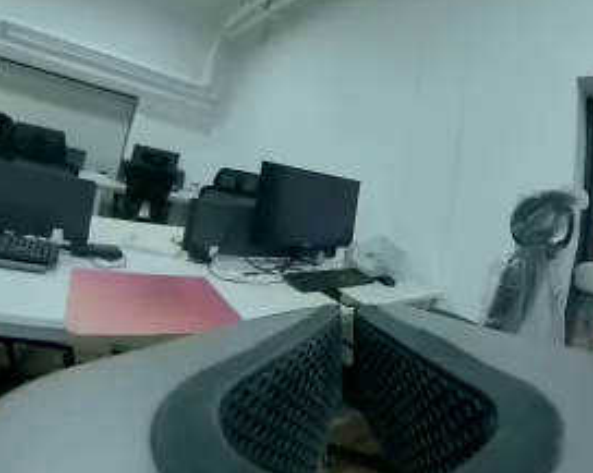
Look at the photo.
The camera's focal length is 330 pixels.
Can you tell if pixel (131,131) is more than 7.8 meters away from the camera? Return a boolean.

False

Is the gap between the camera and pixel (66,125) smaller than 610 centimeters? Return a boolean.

True

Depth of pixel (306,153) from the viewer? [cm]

About 251.0 centimeters.

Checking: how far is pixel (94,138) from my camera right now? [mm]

About 3649 millimeters.

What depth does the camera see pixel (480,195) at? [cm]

About 138.3 centimeters.

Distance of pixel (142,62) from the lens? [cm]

About 312.2 centimeters.

